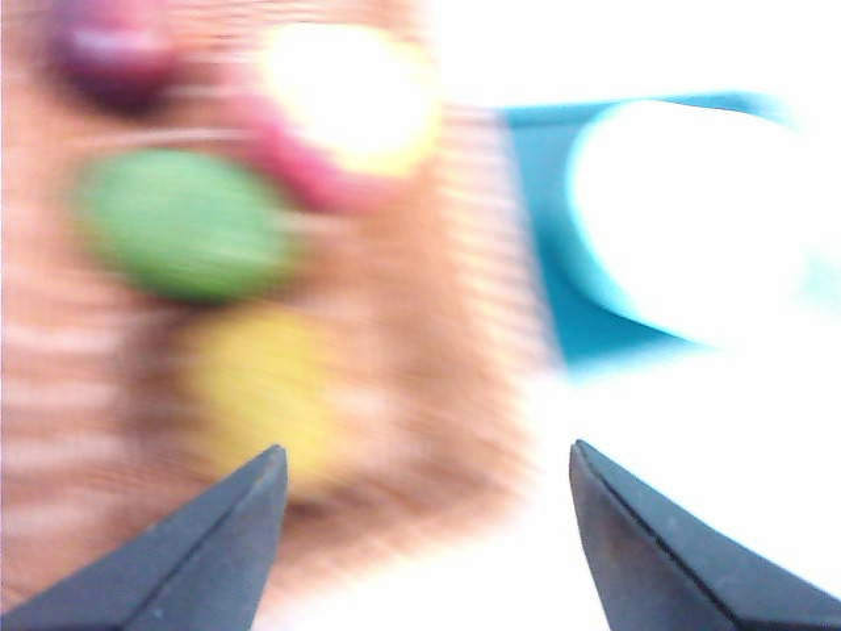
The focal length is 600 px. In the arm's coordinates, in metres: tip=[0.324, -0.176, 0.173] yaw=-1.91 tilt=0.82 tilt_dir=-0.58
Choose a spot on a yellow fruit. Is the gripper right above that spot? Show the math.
Yellow fruit: at (260, 381)
Where the gripper would land: (355, 522)
Offset right in the image ≈ -0.040 m
Offset up in the image ≈ 0.044 m
Image right, in the arm's axes = (cos(yaw), sin(yaw)) = (cos(-1.91), sin(-1.91)) = (-0.333, -0.943)
Image up, in the arm's axes = (-sin(yaw), cos(yaw)) = (0.943, -0.333)
Move = offset right × image right + offset up × image up = -0.040 × (-0.333, -0.943) + 0.044 × (0.943, -0.333) = (0.055, 0.023) m
Goal = tip + move = (0.324, -0.176) + (0.055, 0.023) = (0.379, -0.153) m
Distance to move = √(0.055² + 0.023²) = 0.060 m
Lined up (within 0.02 m)? 0.060 ≥ 0.02, so no
